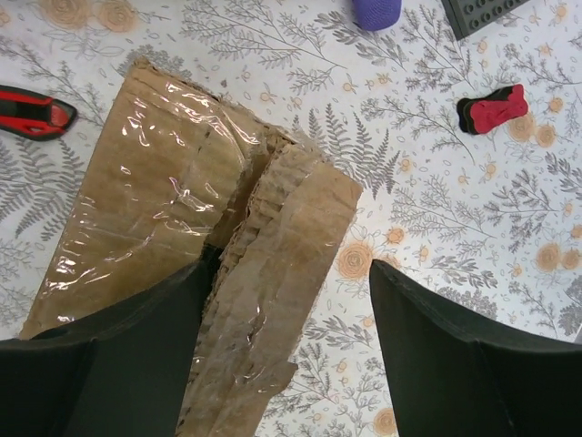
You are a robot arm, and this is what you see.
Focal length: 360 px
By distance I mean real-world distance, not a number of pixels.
**how far is it the spot at pixel (492, 84) to the spot at pixel (55, 310)
Tell me briefly.**
Approximately 0.470 m.

**Could you check which is nearer to the camera, the spot at pixel (419, 383) or the spot at pixel (554, 336)? Answer in a sentence.**
The nearer one is the spot at pixel (419, 383).

**The spot at pixel (26, 24) and the spot at pixel (55, 310): which of them is farther from the lens? Answer in a sentence.**
The spot at pixel (26, 24) is more distant.

**Could you figure out which of the spot at pixel (385, 24) and the spot at pixel (194, 215) is farther away? Answer in a sentence.**
The spot at pixel (385, 24), it's more distant.

**How far off is the spot at pixel (492, 84) from whoever took this picture? Tell me briefly.**
Approximately 0.413 m.

**Distance from the spot at pixel (26, 24) to the spot at pixel (554, 336)? Tell me briefly.**
~0.706 m

